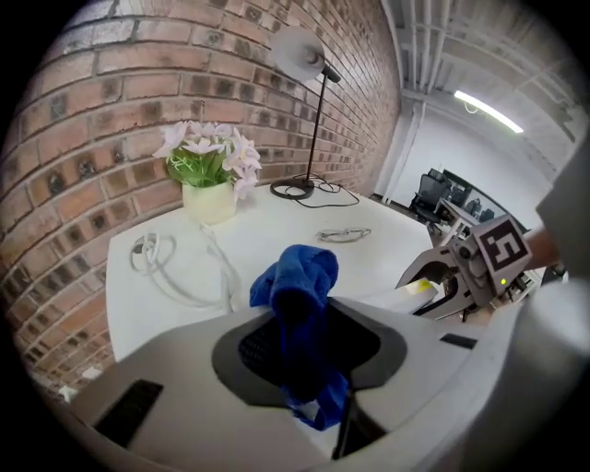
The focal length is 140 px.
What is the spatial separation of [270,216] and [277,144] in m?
0.298

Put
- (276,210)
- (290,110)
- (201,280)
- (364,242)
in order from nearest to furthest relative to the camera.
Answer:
(201,280), (364,242), (276,210), (290,110)

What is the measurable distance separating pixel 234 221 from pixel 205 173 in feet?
0.372

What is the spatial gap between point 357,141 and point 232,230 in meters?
1.189

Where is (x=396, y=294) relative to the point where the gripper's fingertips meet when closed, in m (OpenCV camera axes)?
(0.100, 0.024, 0.030)

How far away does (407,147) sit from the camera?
2375 millimetres

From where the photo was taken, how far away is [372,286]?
0.680 ft

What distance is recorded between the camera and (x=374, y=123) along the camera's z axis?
115.4 centimetres

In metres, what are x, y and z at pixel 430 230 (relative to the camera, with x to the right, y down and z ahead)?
(2.530, 0.022, 2.277)

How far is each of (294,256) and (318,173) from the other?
74.5cm

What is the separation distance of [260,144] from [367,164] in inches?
64.28

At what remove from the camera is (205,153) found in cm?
19.7

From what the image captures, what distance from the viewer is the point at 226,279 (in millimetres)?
171

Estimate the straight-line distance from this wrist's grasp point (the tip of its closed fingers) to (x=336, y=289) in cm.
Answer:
9.8

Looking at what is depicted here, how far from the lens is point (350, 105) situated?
667 mm

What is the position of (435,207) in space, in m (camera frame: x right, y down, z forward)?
(2.379, -0.407, 2.005)

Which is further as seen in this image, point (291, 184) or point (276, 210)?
point (291, 184)

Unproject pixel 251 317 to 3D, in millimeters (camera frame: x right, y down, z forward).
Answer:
(-35, 55, 75)

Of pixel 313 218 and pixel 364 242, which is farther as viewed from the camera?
pixel 313 218

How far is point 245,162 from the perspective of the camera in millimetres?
230

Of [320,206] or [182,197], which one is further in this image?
[320,206]

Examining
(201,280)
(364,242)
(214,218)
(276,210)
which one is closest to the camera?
(201,280)

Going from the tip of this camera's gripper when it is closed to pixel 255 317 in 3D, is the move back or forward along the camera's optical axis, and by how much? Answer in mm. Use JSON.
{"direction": "back", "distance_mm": 34}

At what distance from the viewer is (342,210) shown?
0.427 metres

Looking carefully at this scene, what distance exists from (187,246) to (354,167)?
1.394 meters

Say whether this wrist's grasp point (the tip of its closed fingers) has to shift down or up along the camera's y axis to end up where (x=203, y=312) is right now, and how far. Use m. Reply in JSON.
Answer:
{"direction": "down", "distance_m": 0.045}

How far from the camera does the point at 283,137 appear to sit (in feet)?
1.468
